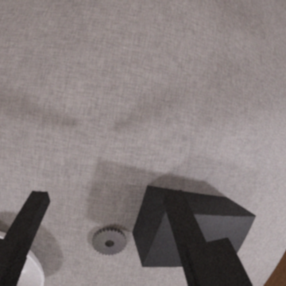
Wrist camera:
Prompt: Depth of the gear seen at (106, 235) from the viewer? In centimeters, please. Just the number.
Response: 19.2

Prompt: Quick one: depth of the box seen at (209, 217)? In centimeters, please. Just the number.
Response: 15.3

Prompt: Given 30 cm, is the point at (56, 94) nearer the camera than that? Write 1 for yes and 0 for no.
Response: 1

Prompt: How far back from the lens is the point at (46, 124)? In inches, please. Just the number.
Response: 6.7

